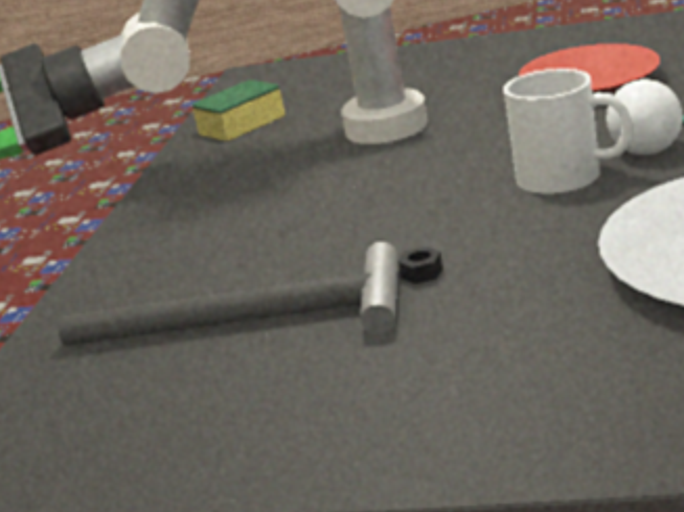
Could you work out the distance between the plate located at [601, 65] and the ball located at [647, 118]?

0.300 metres

If I'm looking through this camera, how far away is the point at [563, 207]?

1.045 metres

Looking at this photo, would you say the ball located at [647, 118] is nearer to the camera than the plate located at [601, 65]?

yes

what depth is the point at [99, 78] at

1.227 metres

